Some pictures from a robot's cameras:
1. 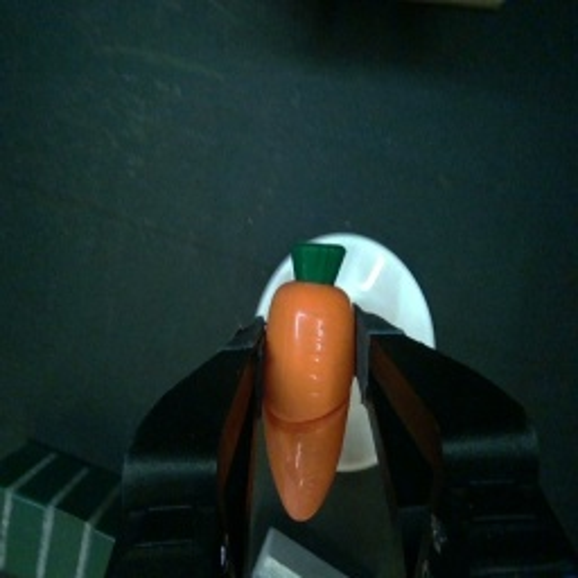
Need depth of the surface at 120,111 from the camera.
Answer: 0.206 m
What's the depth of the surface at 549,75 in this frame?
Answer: 0.180 m
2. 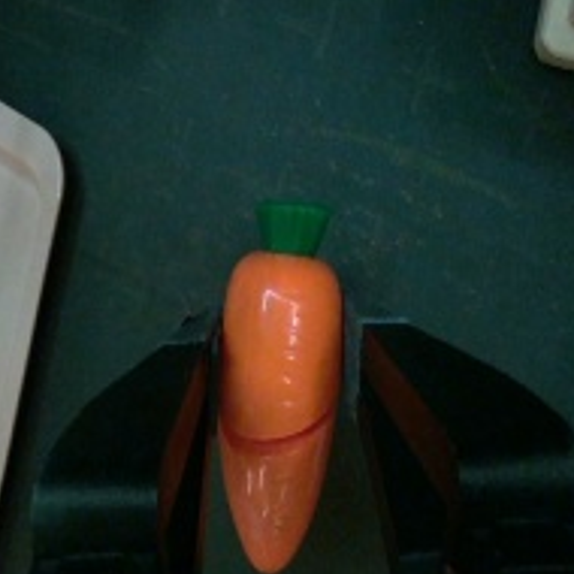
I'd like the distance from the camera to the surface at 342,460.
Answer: 0.188 m
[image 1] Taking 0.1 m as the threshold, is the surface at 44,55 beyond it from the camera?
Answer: Yes
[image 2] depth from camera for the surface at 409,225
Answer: 0.179 m
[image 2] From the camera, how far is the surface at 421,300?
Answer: 0.180 m
